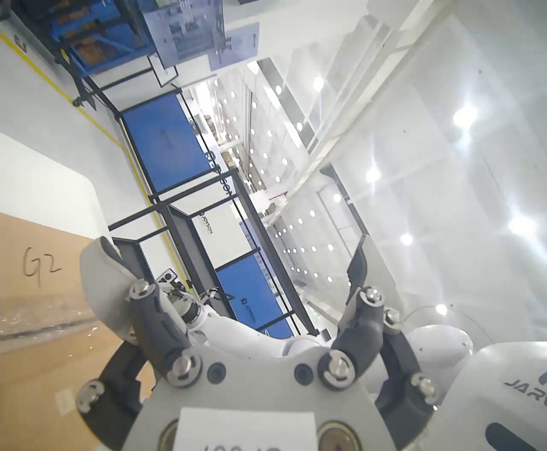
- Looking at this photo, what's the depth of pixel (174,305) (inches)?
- Approx. 19.3 in
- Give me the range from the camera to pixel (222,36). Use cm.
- Approx. 228.3 cm
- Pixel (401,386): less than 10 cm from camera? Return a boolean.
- True
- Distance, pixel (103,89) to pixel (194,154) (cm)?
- Approx. 139.4 cm
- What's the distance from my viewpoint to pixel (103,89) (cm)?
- Approx. 253.4 cm
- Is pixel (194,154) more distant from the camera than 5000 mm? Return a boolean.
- False
